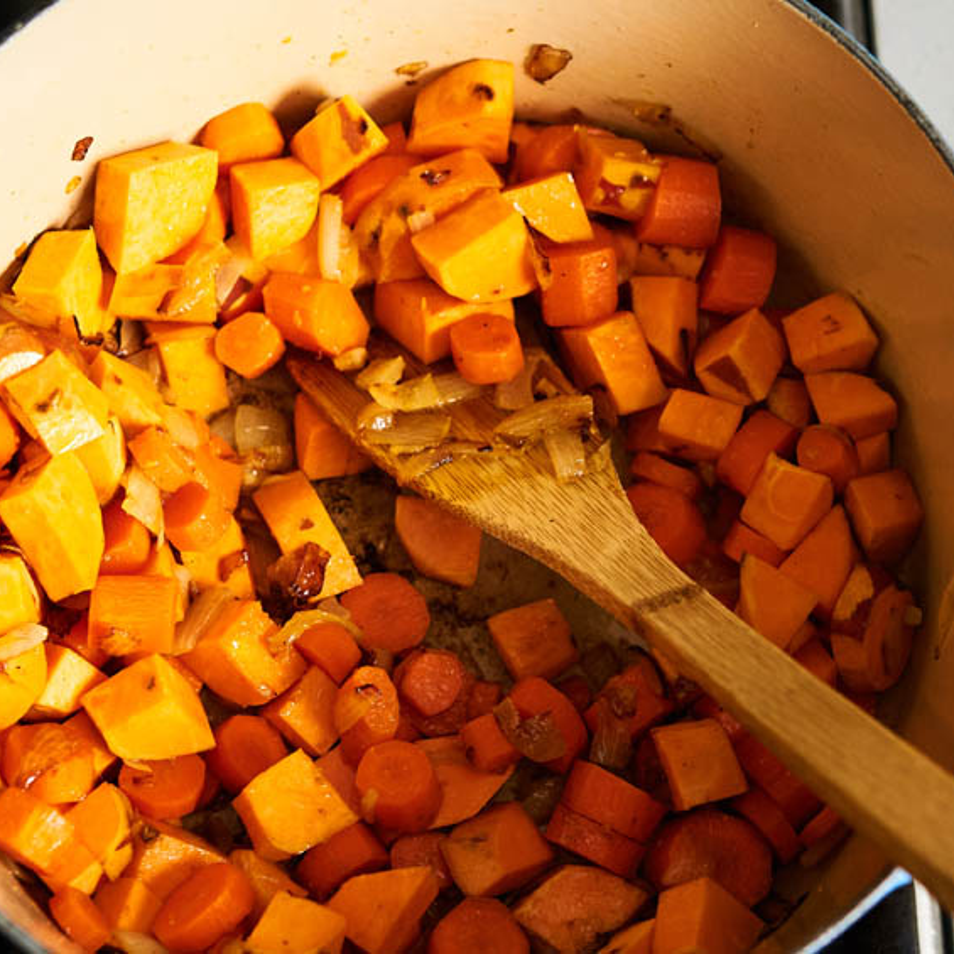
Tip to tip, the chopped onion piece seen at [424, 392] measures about 2.7 centimeters.
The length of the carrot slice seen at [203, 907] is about 2.3 centimeters.
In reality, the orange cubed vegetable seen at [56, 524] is 2.1 centimeters wide.
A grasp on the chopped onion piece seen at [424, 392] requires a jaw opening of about 0.8 centimeters.
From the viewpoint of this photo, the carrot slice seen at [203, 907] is 40.0 centimeters away.
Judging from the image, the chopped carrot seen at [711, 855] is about 2.8 centimeters long.
